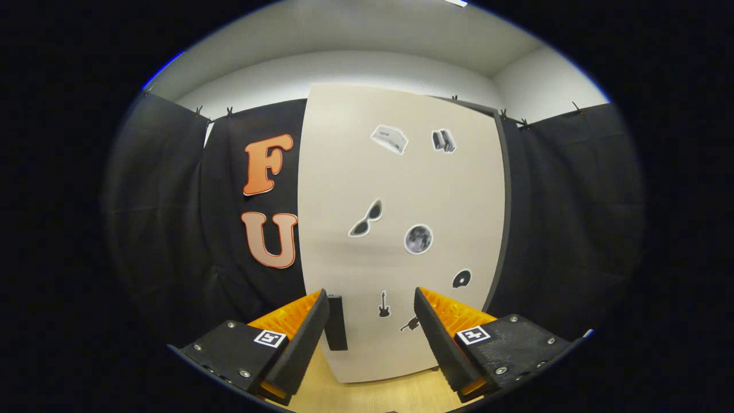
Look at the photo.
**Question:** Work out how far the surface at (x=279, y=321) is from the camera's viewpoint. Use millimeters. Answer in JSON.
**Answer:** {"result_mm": 90}

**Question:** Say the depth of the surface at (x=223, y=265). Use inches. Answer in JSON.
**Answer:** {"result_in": 29.6}

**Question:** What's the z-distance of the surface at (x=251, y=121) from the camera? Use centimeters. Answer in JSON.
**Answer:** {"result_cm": 79.3}

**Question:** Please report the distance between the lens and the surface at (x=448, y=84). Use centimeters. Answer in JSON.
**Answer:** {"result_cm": 107.1}

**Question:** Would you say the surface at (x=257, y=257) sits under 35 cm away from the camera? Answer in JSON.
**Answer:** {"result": false}

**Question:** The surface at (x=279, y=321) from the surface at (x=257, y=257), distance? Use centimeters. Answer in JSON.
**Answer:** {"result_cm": 89.2}

